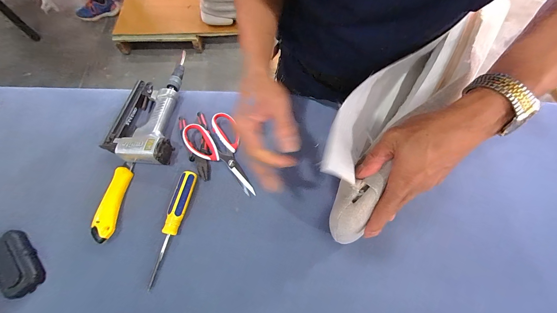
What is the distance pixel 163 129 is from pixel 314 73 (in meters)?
0.327

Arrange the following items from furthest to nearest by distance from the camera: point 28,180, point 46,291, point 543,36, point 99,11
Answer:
1. point 99,11
2. point 28,180
3. point 46,291
4. point 543,36

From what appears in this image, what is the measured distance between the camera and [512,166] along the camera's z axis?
46.0cm

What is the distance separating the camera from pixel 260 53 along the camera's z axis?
31.0cm

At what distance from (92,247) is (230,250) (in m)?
0.230

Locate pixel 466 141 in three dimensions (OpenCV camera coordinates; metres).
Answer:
(0.182, -0.014, 0.227)

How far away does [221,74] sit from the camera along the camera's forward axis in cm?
161.1

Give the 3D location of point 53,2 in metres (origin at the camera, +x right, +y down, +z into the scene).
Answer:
(-1.430, -0.980, 1.488)

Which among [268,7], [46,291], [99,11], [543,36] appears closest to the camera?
[543,36]

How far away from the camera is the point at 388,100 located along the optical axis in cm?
33.4

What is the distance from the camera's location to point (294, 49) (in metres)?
0.396

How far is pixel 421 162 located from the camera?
237 mm

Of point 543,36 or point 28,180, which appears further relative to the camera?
point 28,180

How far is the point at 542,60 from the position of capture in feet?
0.662

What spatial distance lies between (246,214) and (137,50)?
1642 millimetres

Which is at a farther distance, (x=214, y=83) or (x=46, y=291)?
(x=214, y=83)

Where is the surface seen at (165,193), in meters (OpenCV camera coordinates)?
(-0.215, 0.071, 0.447)

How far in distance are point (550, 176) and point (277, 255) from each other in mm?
565

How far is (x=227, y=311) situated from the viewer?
0.378 m

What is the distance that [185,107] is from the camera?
52.7 cm

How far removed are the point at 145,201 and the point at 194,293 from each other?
7.35 inches

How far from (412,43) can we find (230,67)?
150.1 cm

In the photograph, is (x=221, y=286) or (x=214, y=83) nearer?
(x=221, y=286)
